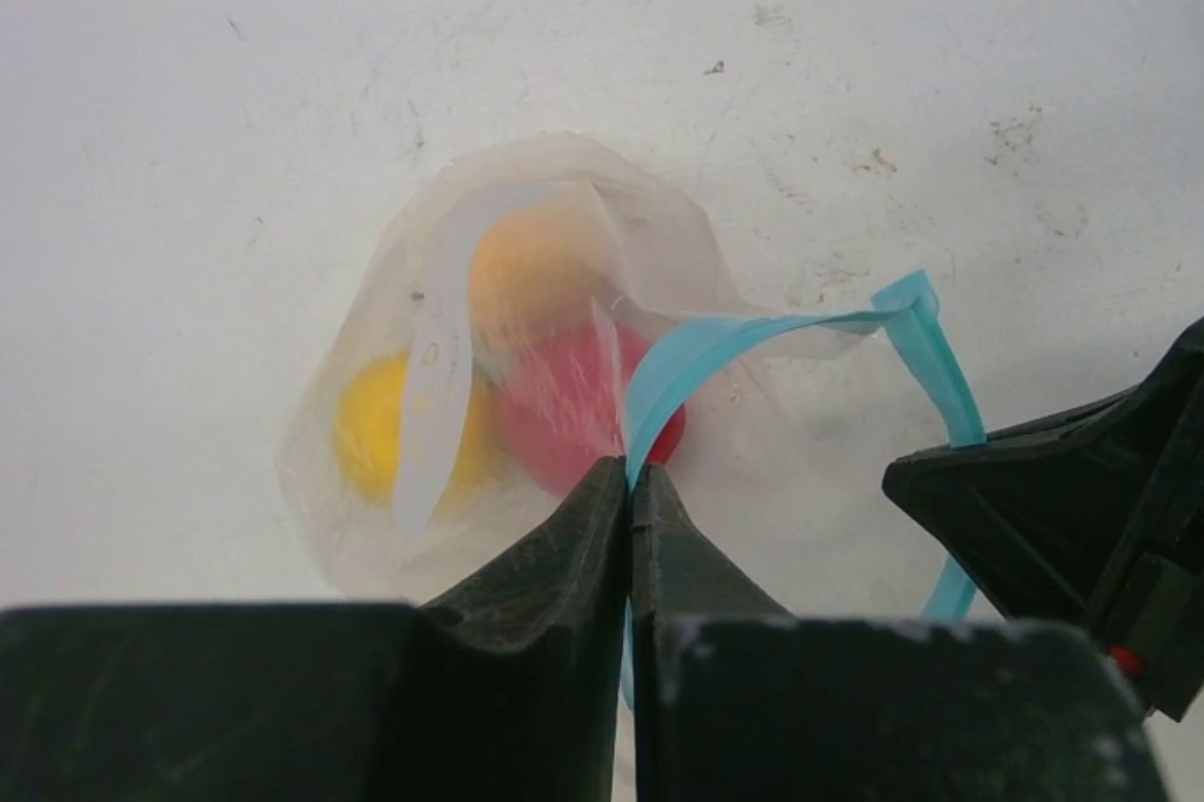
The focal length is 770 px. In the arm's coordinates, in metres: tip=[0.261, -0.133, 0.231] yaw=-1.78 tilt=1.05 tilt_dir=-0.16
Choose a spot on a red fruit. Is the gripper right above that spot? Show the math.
Red fruit: at (562, 391)
Spot straight below the gripper: (688, 496)
Offset right in the picture ≈ -0.050 m
Offset up in the picture ≈ 0.042 m
Picture right, in the arm's axes = (cos(yaw), sin(yaw)) = (cos(-1.78), sin(-1.78)) = (-0.208, -0.978)
Picture up, in the arm's axes = (-sin(yaw), cos(yaw)) = (0.978, -0.208)
Move = offset right × picture right + offset up × picture up = -0.050 × (-0.208, -0.978) + 0.042 × (0.978, -0.208) = (0.051, 0.040) m
New position = tip + move = (0.261, -0.133) + (0.051, 0.040) = (0.312, -0.093) m
Distance to move = √(0.051² + 0.040²) = 0.065 m
Lined up (within 0.02 m)? 0.065 ≥ 0.02, so no
